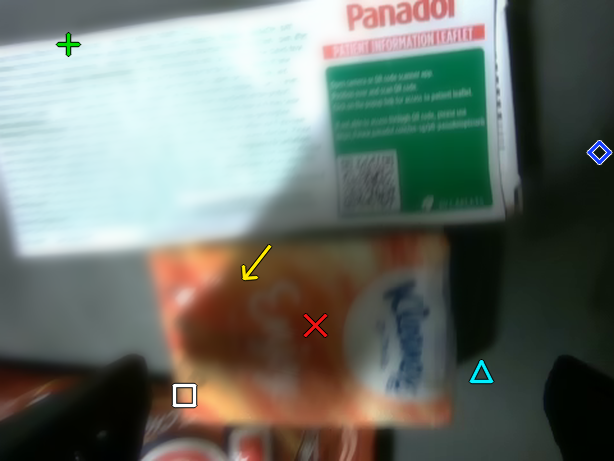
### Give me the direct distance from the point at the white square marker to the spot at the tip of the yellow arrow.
40 mm

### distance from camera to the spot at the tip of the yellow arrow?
101 mm

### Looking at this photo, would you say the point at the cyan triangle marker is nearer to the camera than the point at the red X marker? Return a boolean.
false

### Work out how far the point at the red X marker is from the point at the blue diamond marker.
86 mm

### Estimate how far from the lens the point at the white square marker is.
114 mm

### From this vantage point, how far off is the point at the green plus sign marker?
121 mm

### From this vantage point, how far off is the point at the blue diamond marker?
102 mm

